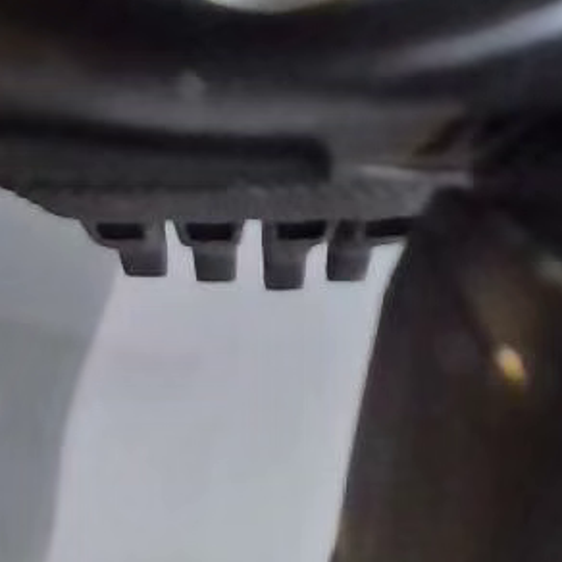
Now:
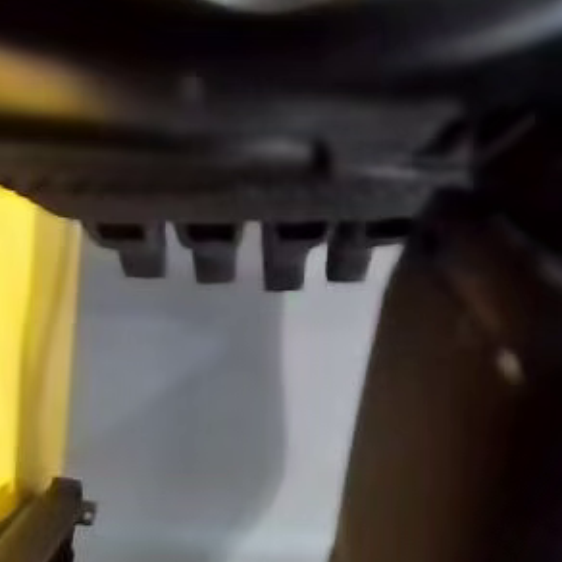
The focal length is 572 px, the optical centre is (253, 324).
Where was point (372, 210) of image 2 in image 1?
on the gripper
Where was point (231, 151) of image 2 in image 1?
on the gripper
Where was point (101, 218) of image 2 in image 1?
on the gripper
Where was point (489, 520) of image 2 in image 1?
on the gripper
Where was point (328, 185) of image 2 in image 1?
on the gripper
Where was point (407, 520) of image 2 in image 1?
on the gripper
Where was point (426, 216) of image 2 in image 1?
on the gripper
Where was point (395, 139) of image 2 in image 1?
on the gripper
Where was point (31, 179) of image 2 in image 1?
on the gripper
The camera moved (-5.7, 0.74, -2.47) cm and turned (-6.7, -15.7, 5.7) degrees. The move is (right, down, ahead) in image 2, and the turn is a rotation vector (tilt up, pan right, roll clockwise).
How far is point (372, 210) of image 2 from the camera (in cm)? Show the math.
Same point in image 1: it moves with the camera, so can't triangulate
Depth by eye ≈ 7.0 cm
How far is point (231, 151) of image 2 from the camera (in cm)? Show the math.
Same point in image 1: it moves with the camera, so can't triangulate
Depth by eye ≈ 5.4 cm
